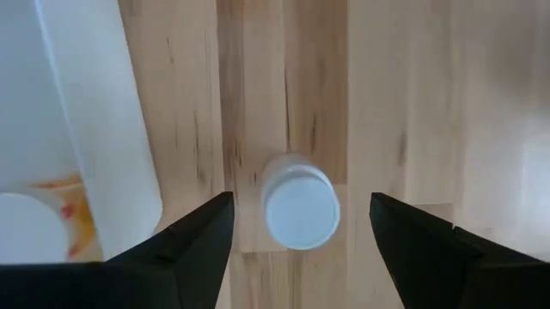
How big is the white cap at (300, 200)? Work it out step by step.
True size: about 3.5 cm
Edge pixels: (297, 173), (306, 249)
Size in the image = sqrt((306 - 297)^2 + (249 - 173)^2) = 77 px
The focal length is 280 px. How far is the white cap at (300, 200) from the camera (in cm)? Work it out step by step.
Depth = focal length * true size / size in the image = 280 * 3.5 / 77 = 12.7 cm
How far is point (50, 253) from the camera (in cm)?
12.0
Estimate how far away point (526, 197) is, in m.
0.211
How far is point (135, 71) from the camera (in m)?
0.184
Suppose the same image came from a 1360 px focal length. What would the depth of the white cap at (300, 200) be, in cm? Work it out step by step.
Depth = focal length * true size / size in the image = 1360 * 3.5 / 77 = 61.8 cm
